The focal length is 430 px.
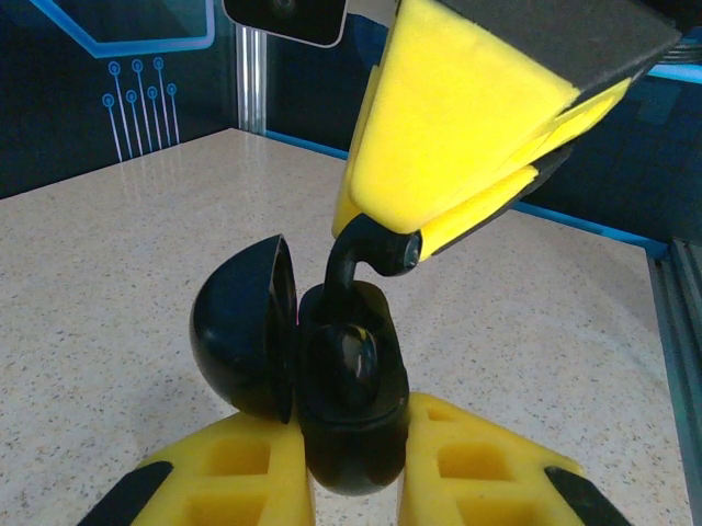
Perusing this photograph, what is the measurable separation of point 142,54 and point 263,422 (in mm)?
679

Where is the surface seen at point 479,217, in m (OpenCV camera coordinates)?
(0.034, -0.012, 0.112)

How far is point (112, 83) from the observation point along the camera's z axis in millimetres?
574

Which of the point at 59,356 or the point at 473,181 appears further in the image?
the point at 59,356

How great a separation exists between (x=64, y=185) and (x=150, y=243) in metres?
0.194

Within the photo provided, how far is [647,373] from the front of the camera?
365 mm

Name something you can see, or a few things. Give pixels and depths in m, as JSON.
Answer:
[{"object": "black round charging case", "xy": [346, 411], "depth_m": 0.069}, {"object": "black earbud", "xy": [353, 258], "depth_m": 0.086}]

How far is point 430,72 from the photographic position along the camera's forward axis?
0.239ft

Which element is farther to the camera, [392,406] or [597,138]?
[597,138]

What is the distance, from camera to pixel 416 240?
0.083 meters

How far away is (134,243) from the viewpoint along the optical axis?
17.62 inches

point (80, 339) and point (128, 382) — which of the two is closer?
point (128, 382)

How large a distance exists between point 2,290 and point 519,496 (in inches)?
17.72

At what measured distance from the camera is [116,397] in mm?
291

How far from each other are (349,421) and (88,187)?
59.2 cm

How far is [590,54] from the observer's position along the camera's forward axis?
0.074 metres

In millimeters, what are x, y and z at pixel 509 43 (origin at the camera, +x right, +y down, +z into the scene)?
(27, -37, 72)

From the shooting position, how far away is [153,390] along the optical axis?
298 millimetres
